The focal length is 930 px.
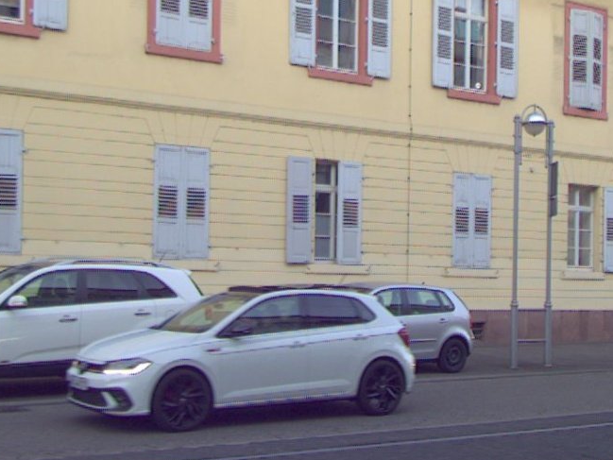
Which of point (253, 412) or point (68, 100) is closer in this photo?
point (253, 412)

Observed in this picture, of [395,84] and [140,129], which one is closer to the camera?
[140,129]

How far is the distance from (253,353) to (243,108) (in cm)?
881

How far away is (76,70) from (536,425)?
1059 cm

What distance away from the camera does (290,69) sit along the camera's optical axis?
18.6m

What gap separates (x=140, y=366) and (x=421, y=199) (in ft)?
37.8

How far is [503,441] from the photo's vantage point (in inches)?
311

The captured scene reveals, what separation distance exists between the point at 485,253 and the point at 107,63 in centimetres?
952

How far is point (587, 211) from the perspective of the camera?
76.2ft

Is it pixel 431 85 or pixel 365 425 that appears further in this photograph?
pixel 431 85

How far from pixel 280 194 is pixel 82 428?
976cm

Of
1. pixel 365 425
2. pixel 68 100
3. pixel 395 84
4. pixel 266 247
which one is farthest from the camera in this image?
pixel 395 84

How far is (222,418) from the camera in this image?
9576 millimetres

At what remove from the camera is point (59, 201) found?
631 inches

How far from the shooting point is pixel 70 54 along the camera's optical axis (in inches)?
638

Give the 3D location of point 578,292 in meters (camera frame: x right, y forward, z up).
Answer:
(6.58, 22.68, -1.45)

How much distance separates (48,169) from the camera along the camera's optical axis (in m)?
16.0

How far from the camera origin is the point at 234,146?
17901 mm

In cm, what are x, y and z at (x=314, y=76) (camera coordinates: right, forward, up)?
(14, 1885, 296)

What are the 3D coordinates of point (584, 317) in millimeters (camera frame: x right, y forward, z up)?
(6747, 22780, -2058)

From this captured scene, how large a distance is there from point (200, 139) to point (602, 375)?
820 centimetres

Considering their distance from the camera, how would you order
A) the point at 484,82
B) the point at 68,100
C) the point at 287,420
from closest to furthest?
the point at 287,420 → the point at 68,100 → the point at 484,82

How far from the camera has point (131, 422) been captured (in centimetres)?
947
